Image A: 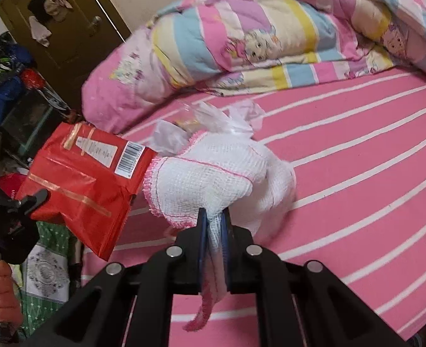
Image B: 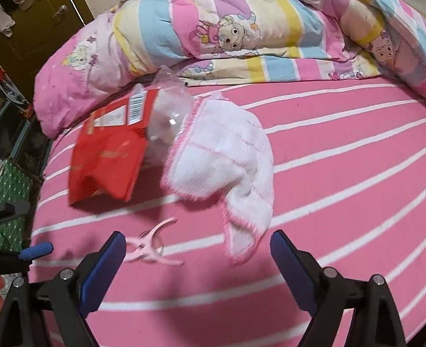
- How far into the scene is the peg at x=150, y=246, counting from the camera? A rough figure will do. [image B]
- Estimated at 21 centimeters.
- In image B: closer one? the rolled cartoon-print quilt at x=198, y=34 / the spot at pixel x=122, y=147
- It looks like the spot at pixel x=122, y=147 is nearer.
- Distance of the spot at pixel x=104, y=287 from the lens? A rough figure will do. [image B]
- The depth is 7 centimeters.
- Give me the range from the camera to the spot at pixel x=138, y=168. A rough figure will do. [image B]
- The camera is 18 centimeters from the spot at pixel x=138, y=168.
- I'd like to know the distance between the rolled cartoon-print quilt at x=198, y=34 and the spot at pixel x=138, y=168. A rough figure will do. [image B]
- Approximately 31 centimeters.
